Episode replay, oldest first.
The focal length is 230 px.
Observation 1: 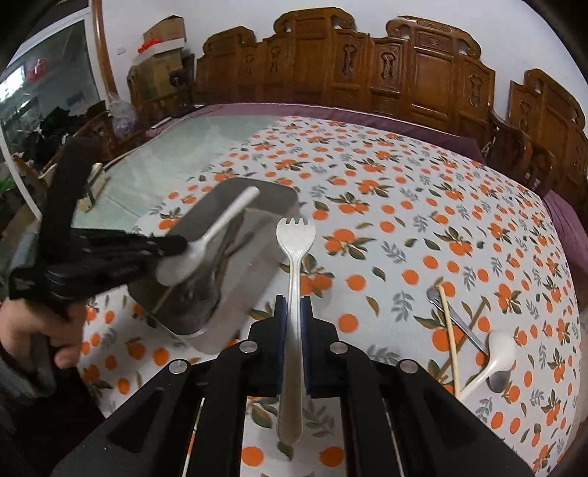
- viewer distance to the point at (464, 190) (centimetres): 34.4
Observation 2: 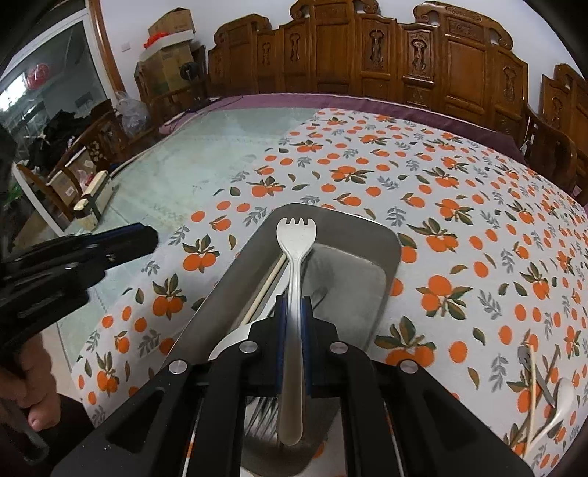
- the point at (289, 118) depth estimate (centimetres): 51.8
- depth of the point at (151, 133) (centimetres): 132.0
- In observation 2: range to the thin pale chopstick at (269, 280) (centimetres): 22.1
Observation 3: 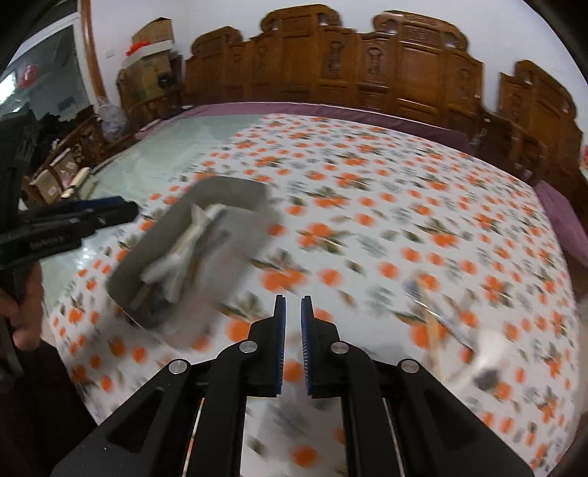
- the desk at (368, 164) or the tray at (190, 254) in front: tray
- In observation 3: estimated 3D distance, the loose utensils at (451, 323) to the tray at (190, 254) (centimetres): 31.2
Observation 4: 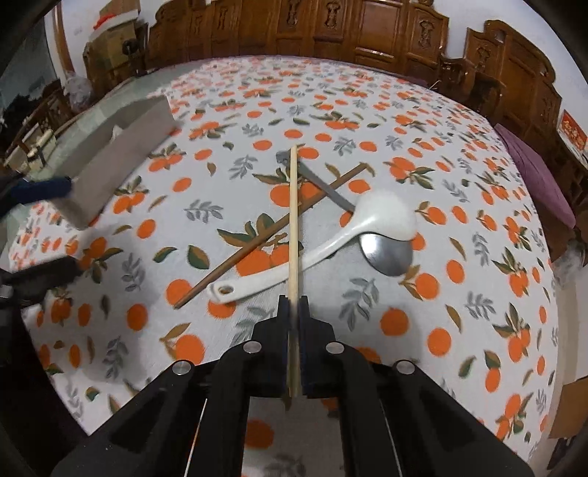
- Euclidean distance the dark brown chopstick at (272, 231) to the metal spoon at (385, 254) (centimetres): 8.5
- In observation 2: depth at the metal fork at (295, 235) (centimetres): 16.1
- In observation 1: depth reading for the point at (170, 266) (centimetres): 20.7
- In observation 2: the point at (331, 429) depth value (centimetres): 13.2
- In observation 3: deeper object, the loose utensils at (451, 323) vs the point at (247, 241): point at (247, 241)
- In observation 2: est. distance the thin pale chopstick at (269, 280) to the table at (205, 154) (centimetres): 39.2
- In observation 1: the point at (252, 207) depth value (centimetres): 32.9
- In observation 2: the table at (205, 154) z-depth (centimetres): 46.6
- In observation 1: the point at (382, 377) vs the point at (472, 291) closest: point at (382, 377)
